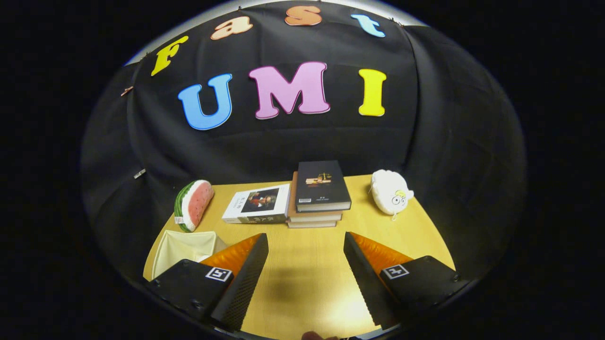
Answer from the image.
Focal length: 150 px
How far would I have to move to get from the watermelon-slice plush at [193, 203] to the wooden table at [307, 264] in a straight line? -> 20.2 inches
Of the two, the white cover at [257, 203] and the wooden table at [307, 264], which is closest to the camera? -> the wooden table
Depth check: which is nearer the camera, the watermelon-slice plush at [193, 203] or the spot at [406, 169]? -> the watermelon-slice plush at [193, 203]
Find the distance between the white plush toy at [390, 191] and the camera. -> 19.1 inches
At what distance from the camera does the spot at [245, 128] appear? -> 27.3 inches
Which is the closer of the two, the spot at [259, 131] or the spot at [231, 176]? -> the spot at [259, 131]
Could you check which is nearer to the camera, the spot at [346, 171] or the spot at [207, 222]? -> the spot at [207, 222]
Please report the distance between the lens and the spot at [263, 199]. -> 22.2 inches
